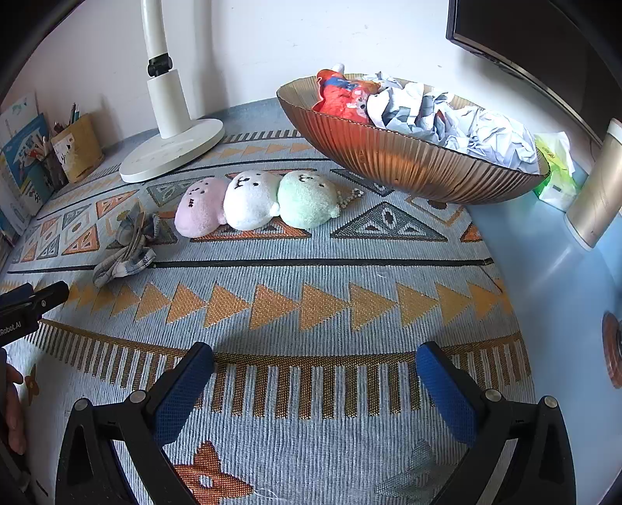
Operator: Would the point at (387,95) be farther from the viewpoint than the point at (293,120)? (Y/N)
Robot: N
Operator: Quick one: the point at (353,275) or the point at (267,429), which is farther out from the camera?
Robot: The point at (353,275)
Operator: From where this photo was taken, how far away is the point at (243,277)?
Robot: About 13.9cm
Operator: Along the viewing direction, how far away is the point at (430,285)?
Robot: About 13.5cm
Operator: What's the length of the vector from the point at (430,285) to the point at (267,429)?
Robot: About 12.0cm
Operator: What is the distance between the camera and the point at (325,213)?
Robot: About 14.8cm
